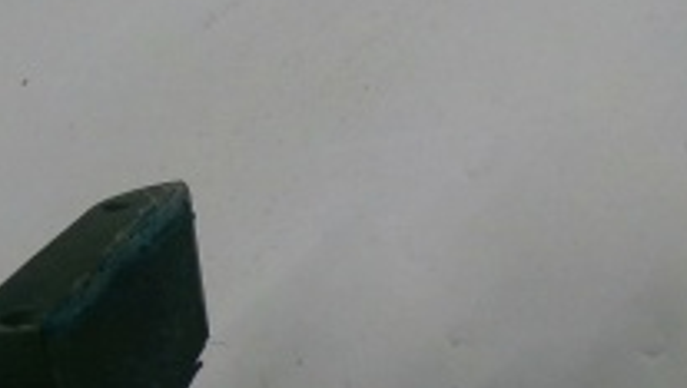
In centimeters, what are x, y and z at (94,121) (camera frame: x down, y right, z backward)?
(-1.9, -6.5, -20.1)

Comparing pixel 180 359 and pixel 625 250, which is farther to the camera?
pixel 625 250

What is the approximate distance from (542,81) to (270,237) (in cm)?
7.2

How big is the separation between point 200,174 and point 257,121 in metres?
0.019

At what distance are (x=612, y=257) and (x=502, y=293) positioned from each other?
23 millimetres

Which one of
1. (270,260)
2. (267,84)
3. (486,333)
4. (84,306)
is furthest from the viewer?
(267,84)

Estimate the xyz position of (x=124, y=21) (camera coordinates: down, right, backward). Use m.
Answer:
(-0.049, -0.063, -0.224)

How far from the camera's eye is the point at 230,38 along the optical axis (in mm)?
207

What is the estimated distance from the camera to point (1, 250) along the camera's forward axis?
182 millimetres

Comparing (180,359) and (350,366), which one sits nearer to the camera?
(180,359)

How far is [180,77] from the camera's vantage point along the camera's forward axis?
0.663ft

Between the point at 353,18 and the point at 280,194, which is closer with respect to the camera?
the point at 280,194

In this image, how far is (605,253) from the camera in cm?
13.6

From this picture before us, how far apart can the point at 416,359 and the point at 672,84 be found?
0.277ft

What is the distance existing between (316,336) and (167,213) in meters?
0.055

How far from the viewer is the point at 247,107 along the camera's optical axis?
188 mm

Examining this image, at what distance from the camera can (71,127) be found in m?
0.202

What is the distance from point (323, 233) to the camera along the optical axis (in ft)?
0.519

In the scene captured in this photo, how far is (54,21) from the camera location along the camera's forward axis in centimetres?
23.4

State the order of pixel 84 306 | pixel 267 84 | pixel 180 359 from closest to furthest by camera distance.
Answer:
pixel 84 306, pixel 180 359, pixel 267 84

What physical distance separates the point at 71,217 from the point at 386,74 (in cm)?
8.4

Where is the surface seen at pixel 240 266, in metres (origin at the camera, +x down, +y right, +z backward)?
(0.016, -0.022, -0.159)

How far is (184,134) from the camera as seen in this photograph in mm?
189
